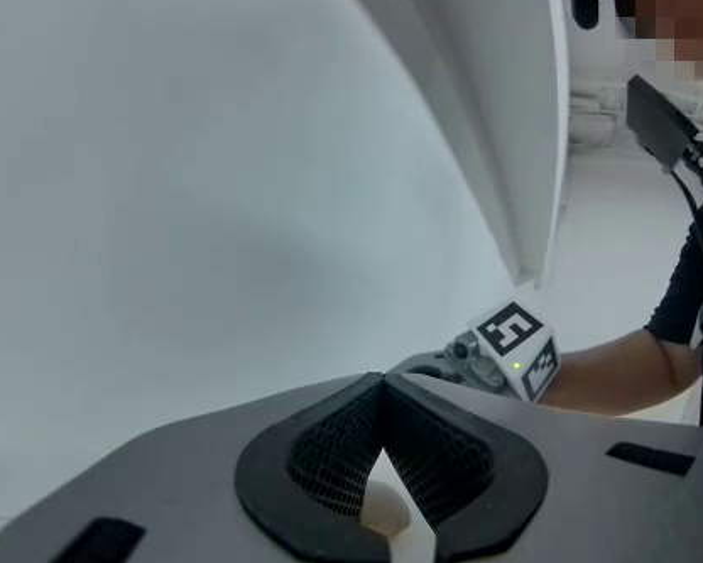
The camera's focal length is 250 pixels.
What's the camera depth reading for the spot at 588,269 in cm? A rough figure will do. Reply in plain English. Answer: Looks like 197 centimeters.
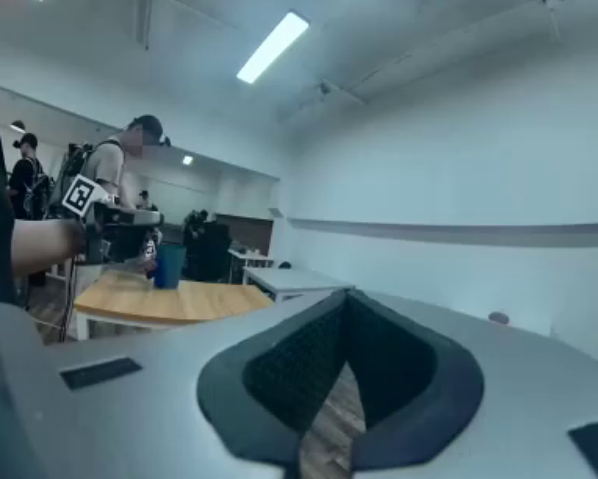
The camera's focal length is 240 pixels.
What's the camera depth reading for the spot at 393,243 in cm? A rough figure will do. Reply in plain English. Answer: Looks like 263 centimeters.
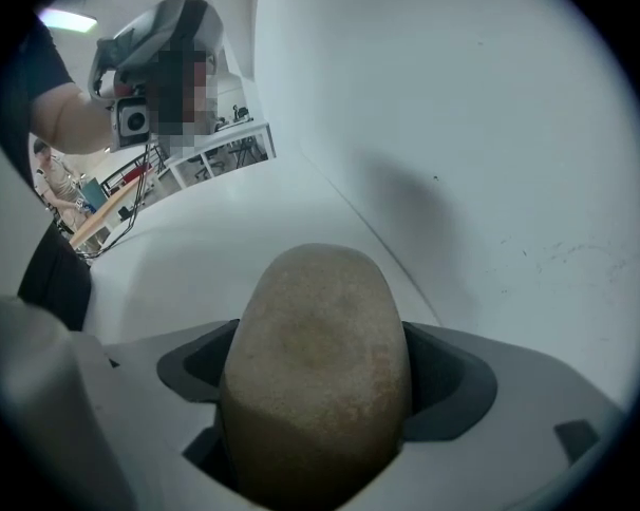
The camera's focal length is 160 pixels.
What's the camera depth reading for the spot at 191,178 in cm? A rough figure will do. Reply in plain English. Answer: Looks like 272 centimeters.
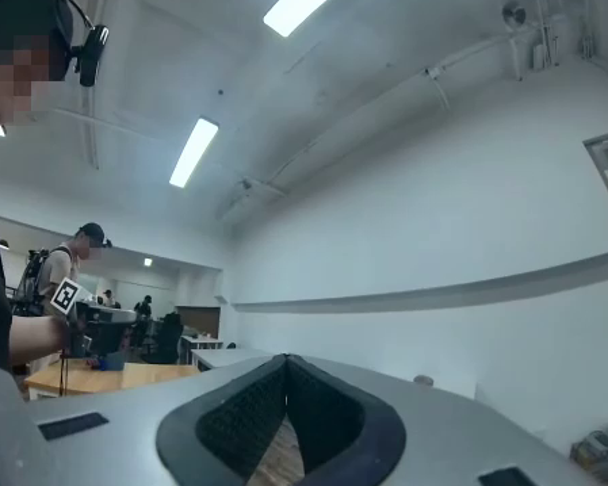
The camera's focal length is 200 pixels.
What's the camera depth reading for the spot at 432,344 in cm? A rough figure will do. Reply in plain English. Answer: Looks like 151 centimeters.
